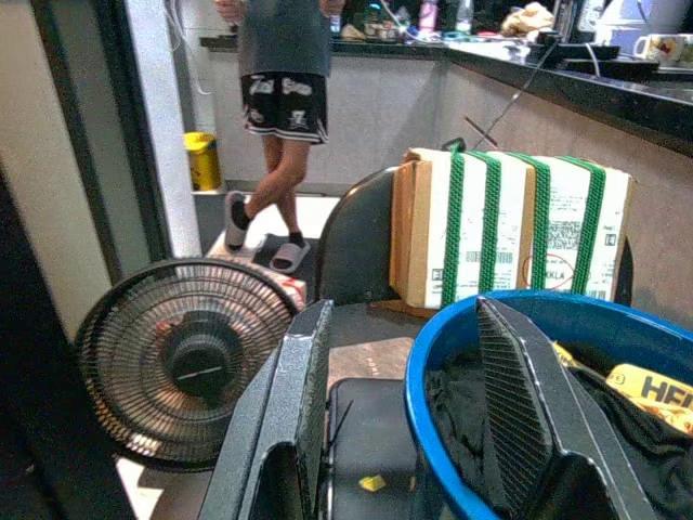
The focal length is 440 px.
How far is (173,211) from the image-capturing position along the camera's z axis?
1.29 meters

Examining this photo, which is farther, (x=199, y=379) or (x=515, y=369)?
(x=199, y=379)

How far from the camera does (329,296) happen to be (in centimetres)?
57.5

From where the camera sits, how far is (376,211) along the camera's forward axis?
561mm

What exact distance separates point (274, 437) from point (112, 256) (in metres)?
1.14

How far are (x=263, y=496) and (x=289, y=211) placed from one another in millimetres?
1658

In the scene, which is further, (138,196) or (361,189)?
(138,196)

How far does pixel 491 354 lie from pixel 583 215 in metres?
0.45

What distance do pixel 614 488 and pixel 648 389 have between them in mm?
438

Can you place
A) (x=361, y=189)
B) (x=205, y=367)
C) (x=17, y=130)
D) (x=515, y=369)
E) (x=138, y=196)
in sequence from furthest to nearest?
(x=138, y=196) > (x=17, y=130) > (x=205, y=367) > (x=361, y=189) > (x=515, y=369)

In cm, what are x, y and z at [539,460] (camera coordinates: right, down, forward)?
(2.9, 3.2, 7.0)

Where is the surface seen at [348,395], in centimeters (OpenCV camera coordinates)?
(-1.1, 21.7, 69.3)

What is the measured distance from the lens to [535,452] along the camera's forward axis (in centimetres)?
7.1

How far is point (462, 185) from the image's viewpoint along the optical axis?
0.47 meters

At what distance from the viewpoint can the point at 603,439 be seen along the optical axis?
0.223 feet

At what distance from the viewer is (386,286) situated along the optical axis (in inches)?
22.84

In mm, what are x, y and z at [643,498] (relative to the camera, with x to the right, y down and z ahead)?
(40, 33, 61)

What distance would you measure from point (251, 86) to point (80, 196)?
0.70 meters

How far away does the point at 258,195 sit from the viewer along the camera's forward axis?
1.63 m

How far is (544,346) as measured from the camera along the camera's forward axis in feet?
0.28

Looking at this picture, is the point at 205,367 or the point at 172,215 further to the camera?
the point at 172,215

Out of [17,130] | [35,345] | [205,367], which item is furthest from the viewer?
[17,130]

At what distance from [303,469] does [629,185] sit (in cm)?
53.2
